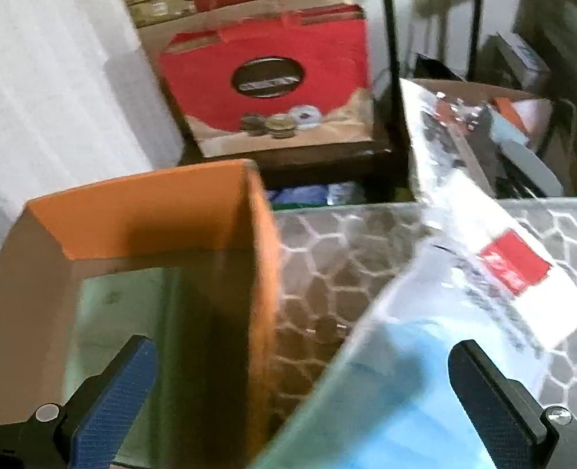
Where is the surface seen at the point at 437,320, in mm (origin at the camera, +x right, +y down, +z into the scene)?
(74, 43, 162)

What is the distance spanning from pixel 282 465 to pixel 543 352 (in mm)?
191

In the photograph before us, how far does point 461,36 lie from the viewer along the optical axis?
818mm

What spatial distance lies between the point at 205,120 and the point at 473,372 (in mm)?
600

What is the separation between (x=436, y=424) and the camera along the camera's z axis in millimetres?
136

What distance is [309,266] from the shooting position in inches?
11.16

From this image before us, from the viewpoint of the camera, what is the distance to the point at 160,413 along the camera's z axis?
0.160m

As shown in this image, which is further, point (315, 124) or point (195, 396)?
point (315, 124)

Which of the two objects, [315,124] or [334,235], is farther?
[315,124]

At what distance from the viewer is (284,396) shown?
0.744ft

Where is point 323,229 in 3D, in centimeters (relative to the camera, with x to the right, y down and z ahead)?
(3.0, -0.4, 30.0)

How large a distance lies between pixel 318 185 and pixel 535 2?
0.814 metres

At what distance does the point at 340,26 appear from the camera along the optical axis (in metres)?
0.443

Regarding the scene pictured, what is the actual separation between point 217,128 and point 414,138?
34.5cm

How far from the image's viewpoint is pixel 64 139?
0.391m

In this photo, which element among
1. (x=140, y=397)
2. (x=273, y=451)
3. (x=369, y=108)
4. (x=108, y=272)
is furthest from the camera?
(x=369, y=108)

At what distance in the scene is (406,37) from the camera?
86.8 centimetres
